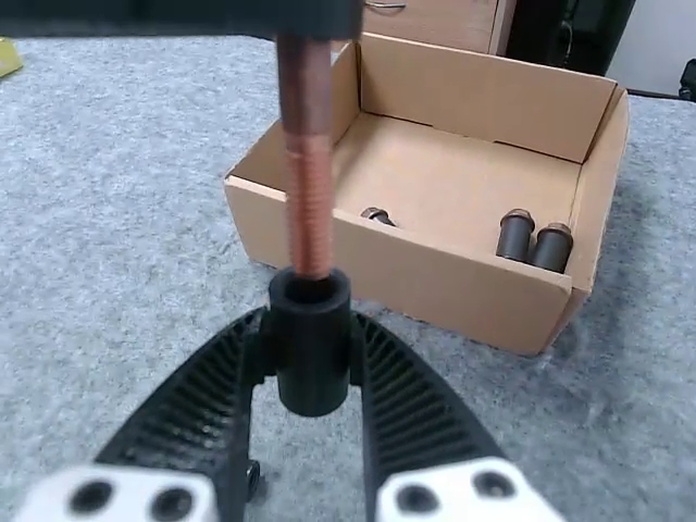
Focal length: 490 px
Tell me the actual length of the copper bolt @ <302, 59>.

5.0 cm

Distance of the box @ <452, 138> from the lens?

38.6 cm

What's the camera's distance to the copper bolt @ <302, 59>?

8.4 cm

